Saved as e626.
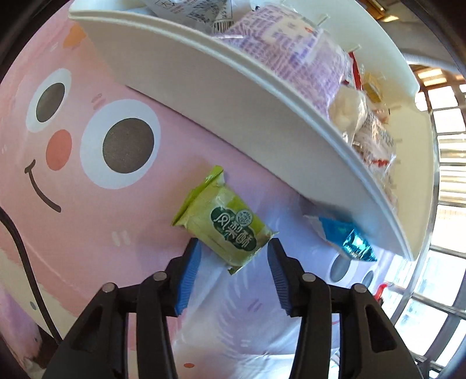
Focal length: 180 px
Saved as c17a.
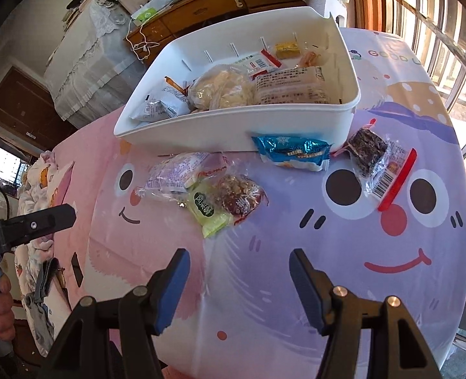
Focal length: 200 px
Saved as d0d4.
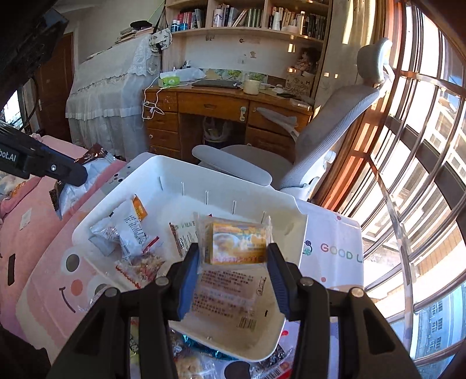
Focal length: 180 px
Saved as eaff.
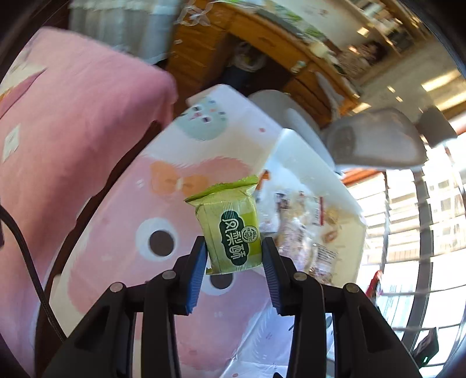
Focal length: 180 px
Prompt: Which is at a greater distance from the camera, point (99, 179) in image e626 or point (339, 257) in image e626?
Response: point (339, 257) in image e626

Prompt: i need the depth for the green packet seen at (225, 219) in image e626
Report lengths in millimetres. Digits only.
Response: 105

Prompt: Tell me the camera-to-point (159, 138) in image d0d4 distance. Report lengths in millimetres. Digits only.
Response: 1274

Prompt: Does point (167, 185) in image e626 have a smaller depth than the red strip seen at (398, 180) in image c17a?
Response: yep

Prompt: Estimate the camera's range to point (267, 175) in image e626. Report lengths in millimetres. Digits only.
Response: 134

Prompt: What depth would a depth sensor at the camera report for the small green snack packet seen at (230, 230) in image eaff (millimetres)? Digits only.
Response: 109

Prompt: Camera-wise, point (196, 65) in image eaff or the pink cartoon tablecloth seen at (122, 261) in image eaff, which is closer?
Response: pink cartoon tablecloth seen at (122, 261) in image eaff

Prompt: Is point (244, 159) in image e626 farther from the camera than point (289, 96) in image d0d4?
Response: nope

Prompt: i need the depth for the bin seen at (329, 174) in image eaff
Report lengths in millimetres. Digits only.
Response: 348

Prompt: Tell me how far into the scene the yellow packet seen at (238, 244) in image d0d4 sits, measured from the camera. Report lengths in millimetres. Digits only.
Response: 111

